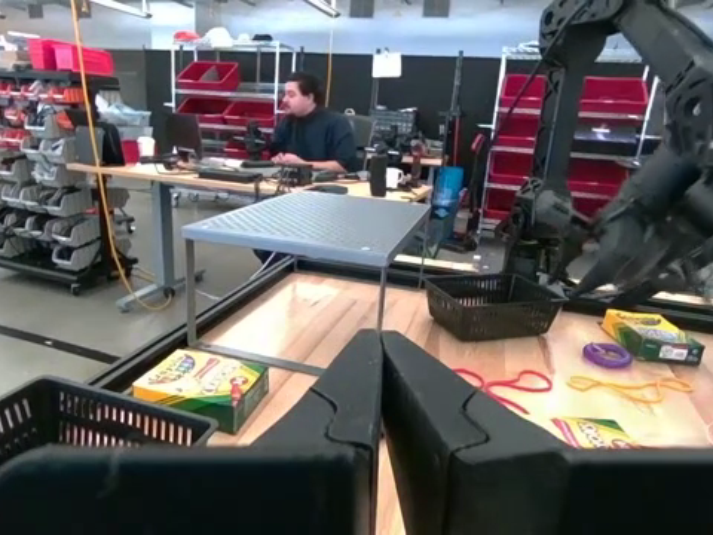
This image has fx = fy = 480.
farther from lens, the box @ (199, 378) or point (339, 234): point (339, 234)
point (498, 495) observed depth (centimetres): 4.7
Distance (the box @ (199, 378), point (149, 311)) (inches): 91.5
